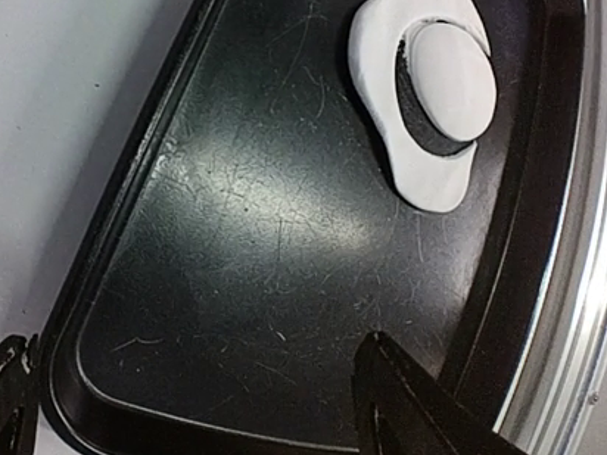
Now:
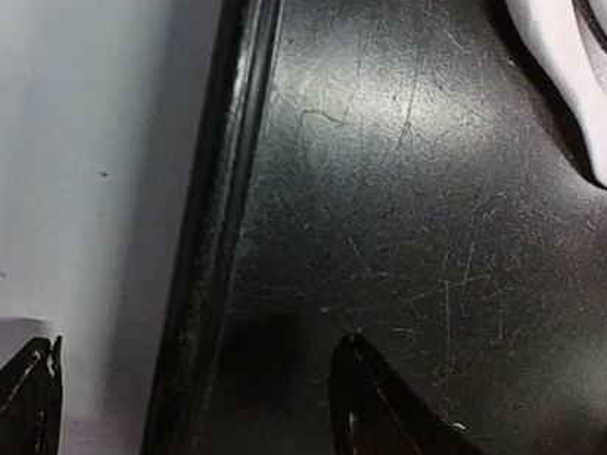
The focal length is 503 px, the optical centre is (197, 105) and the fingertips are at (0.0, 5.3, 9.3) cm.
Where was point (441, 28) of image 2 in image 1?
[303, 65]
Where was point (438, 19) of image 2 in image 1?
[302, 60]
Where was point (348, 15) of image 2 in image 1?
[249, 42]
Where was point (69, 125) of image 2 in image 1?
[86, 53]
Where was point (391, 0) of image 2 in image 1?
[276, 42]
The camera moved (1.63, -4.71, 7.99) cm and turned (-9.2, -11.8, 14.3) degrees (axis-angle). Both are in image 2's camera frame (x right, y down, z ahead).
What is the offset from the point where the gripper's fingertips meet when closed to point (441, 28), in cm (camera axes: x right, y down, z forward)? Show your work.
Match in image 1: (303, 65)
Lens distortion: large, but it mostly cancels out here
Without the rotation = (303, 65) rotated by (9.2, 11.8, -14.3) degrees = (397, -65)
Disparity in y = -65 − 28 = -93 px
Pixels from centre = -65 − 105 = -170 px
Depth = (focal length × move down − pixels from centre × move ahead) ÷ disparity = (503 × (-4.71) − (-170) × 7.99) ÷ (-93) = (-2369.13 − (-1358.3)) ÷ (-93) = -1010.83 ÷ (-93) = 10.9 cm
Right of the camera ≈ 5.8 cm
Down from the camera ≈ -1.8 cm
Offset = (right, down, depth) − fingertips = (5.8, -1.8, 10.9) − (0.0, 5.3, 9.3) = (5.8, -7.1, 1.6) cm
Would closing now pinch that exact spot? no
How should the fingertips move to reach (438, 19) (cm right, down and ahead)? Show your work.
Match in image 1: (302, 60)
Lens distortion: large, but it mostly cancels out here
Without the rotation = (302, 60) rotated by (9.2, 11.8, -14.3) degrees = (394, -70)
Disparity in y = -70 − 19 = -89 px
Pixels from centre = -70 − 105 = -175 px
Depth = (focal length × move down − pixels from centre × move ahead) ÷ disparity = (503 × (-4.71) − (-175) × 7.99) ÷ (-89) = (-2369.13 − (-1398.25)) ÷ (-89) = -970.88 ÷ (-89) = 10.9 cm
Right of the camera ≈ 5.7 cm
Down from the camera ≈ -2.0 cm
Offset = (right, down, depth) − fingertips = (5.7, -2.0, 10.9) − (0.0, 5.3, 9.3) = (5.7, -7.3, 1.6) cm
Would closing now pinch that exact spot? no
